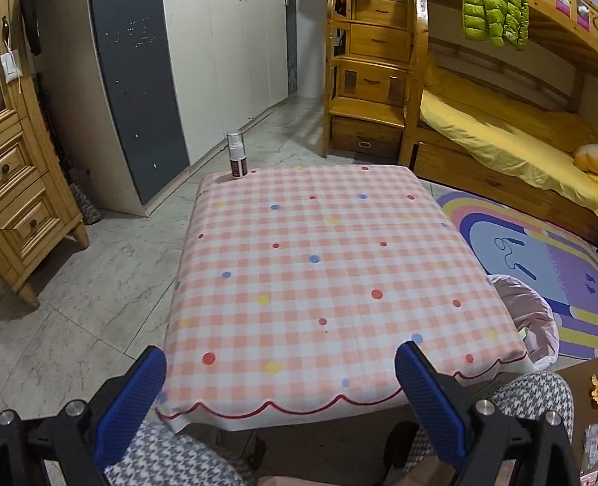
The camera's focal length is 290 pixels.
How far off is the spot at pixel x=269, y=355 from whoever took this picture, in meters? 0.285 meters
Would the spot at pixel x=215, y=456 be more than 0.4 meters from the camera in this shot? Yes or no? no
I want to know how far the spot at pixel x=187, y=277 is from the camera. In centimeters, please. 37.2 centimeters
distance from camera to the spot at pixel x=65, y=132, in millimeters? 906 millimeters
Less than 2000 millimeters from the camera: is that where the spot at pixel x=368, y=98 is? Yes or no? yes
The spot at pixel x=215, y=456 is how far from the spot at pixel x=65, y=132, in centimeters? 139.9 centimeters
